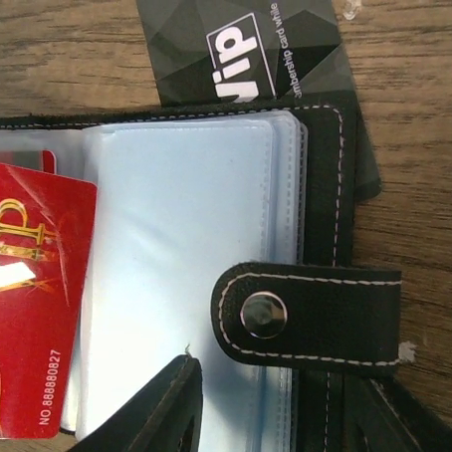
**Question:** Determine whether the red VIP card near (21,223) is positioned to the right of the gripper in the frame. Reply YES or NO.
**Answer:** NO.

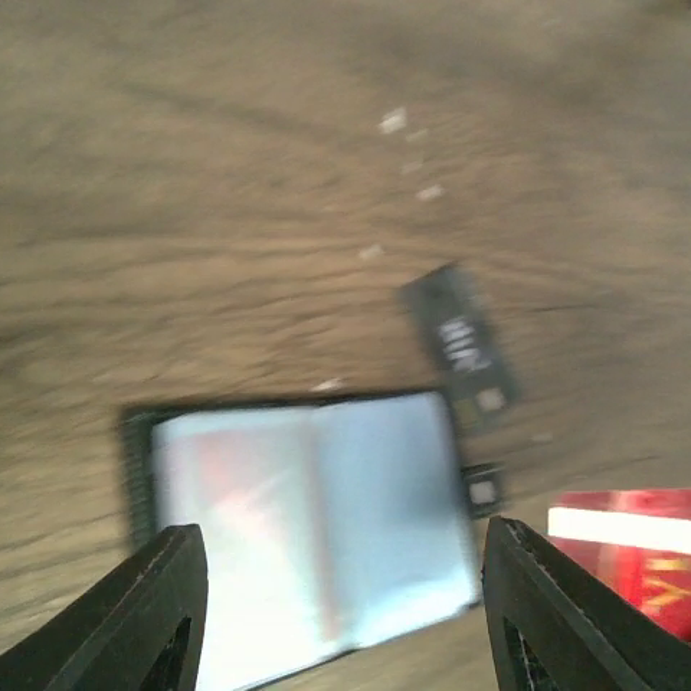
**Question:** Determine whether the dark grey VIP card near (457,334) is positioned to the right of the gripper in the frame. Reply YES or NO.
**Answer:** YES.

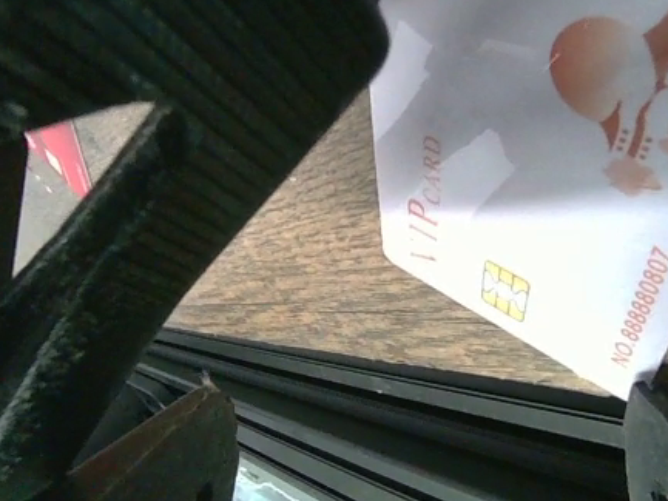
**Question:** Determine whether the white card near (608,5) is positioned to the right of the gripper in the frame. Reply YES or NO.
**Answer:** YES.

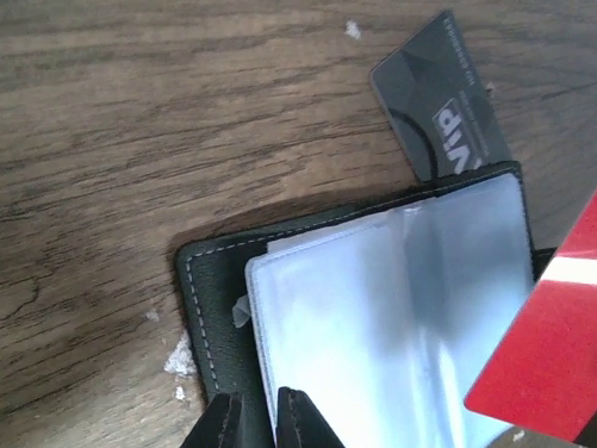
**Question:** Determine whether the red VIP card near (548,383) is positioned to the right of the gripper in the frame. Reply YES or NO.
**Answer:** YES.

